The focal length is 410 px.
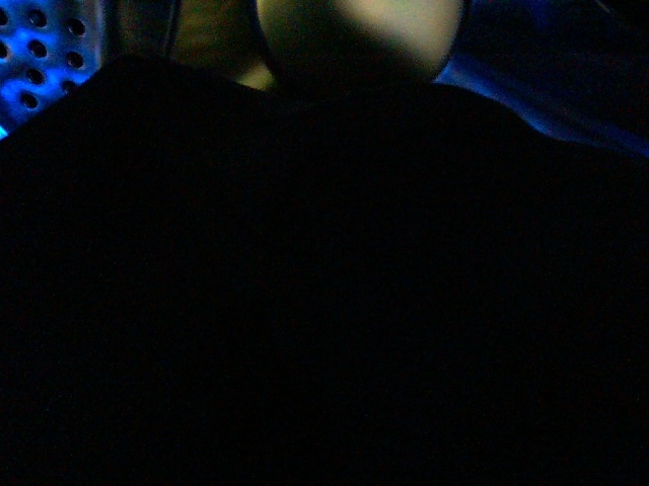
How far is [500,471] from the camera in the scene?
0.050 meters

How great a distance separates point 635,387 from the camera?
0.054m
